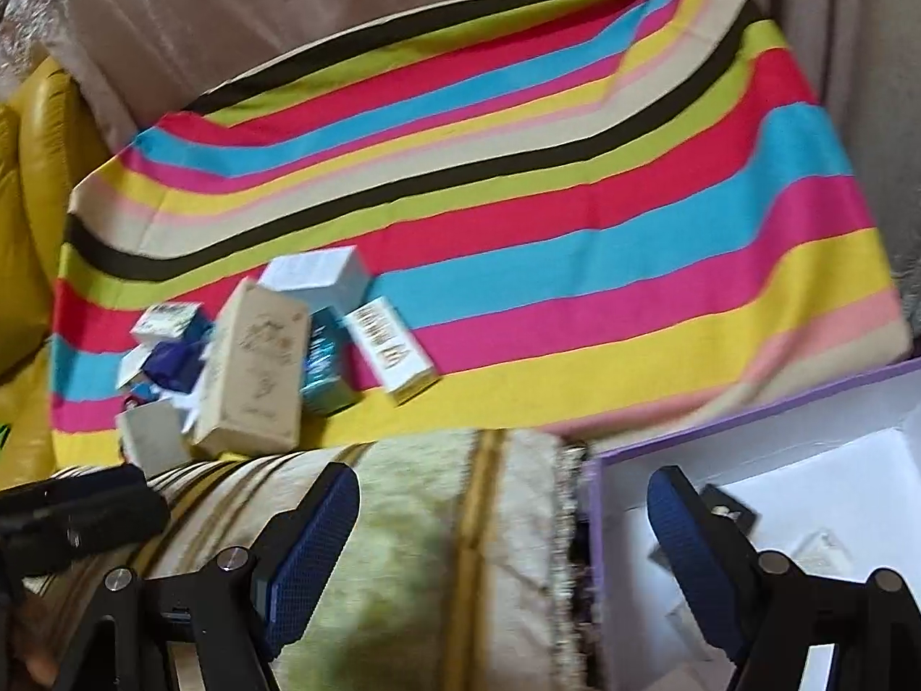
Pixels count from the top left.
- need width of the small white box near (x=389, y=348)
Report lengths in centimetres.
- ~3.2 cm.
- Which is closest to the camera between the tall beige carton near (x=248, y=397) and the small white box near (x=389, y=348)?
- The tall beige carton.
